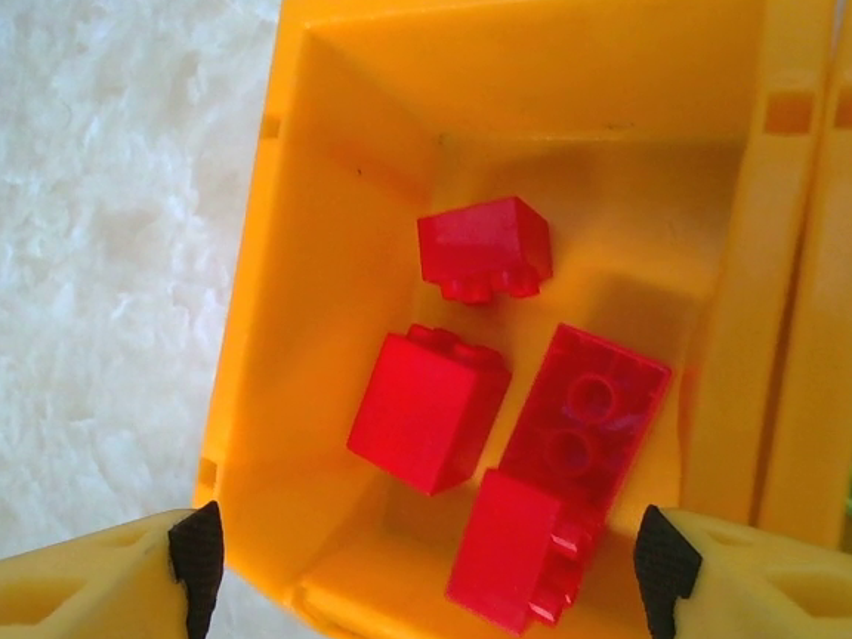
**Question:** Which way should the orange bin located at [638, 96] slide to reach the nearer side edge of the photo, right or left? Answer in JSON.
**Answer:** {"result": "right"}

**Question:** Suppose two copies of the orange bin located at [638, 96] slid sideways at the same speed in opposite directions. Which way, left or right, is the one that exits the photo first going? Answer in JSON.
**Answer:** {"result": "right"}

